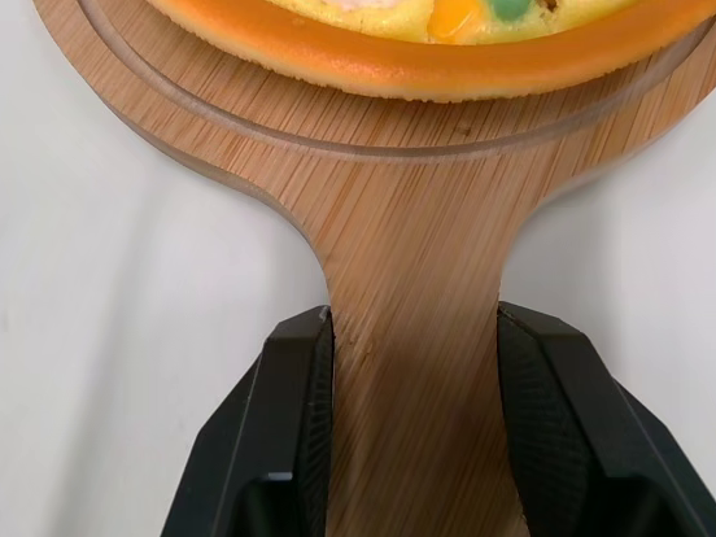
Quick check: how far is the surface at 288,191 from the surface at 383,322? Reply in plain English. The actual distance between the surface at 288,191 and the surface at 383,322 is close to 32 millimeters.
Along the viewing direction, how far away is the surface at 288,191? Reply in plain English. The surface at 288,191 has a depth from the camera of 101 millimeters.
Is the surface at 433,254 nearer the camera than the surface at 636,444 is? no
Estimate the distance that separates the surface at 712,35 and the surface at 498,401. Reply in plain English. The vector from the surface at 712,35 to the surface at 498,401 has a length of 93 millimeters.
